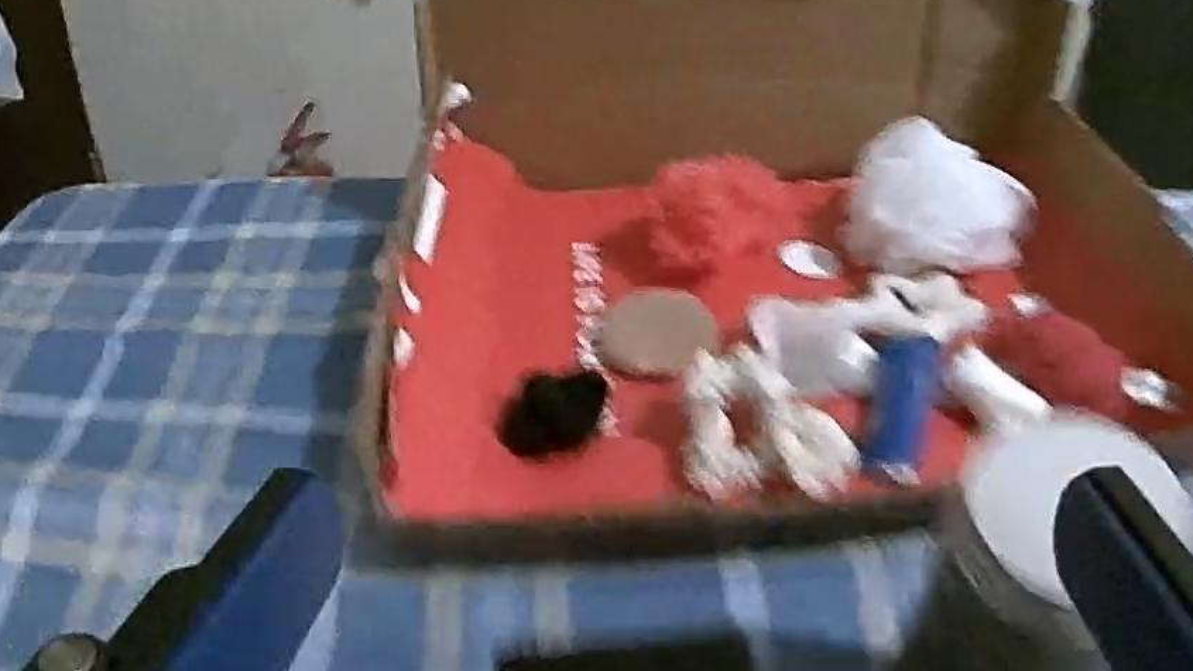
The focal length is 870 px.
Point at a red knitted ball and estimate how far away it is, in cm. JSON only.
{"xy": [729, 206], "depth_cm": 42.4}
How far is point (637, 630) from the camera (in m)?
0.272
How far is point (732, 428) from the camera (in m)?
0.347
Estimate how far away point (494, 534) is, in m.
0.278
